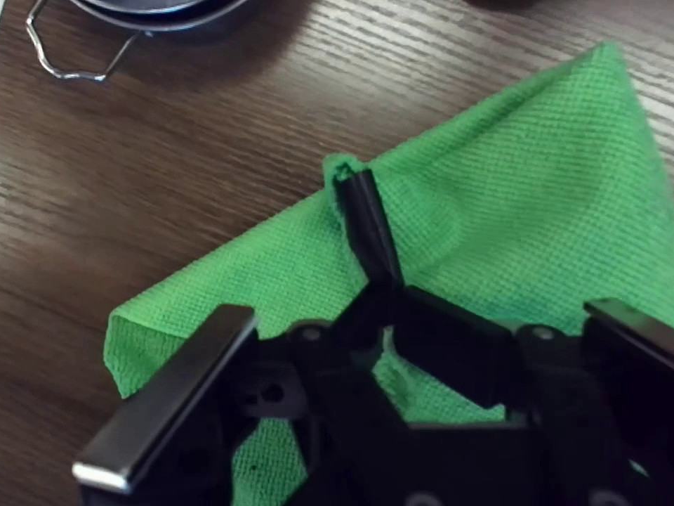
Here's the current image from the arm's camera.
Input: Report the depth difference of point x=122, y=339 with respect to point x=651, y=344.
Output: 0.065 m.
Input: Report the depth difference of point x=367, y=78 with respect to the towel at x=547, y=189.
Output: 0.027 m.
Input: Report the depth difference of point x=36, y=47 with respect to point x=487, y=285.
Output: 0.040 m.
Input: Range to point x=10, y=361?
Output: 0.214 m.
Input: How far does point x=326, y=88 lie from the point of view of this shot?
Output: 0.200 m.
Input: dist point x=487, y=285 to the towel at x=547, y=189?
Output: 0.039 m.
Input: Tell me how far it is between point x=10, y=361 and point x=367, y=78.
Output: 0.190 m.
